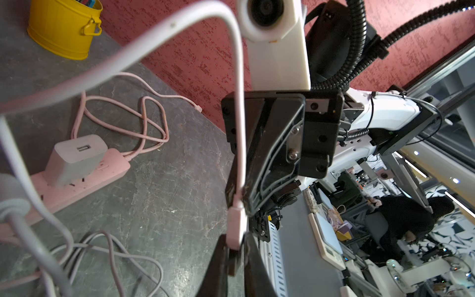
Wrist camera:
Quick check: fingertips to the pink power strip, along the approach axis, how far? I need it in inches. 6.2 in
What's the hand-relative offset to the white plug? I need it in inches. Left: 0.0 in; up: 0.6 in; back: 0.1 in
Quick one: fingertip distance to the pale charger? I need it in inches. 8.0 in
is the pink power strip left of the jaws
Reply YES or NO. YES
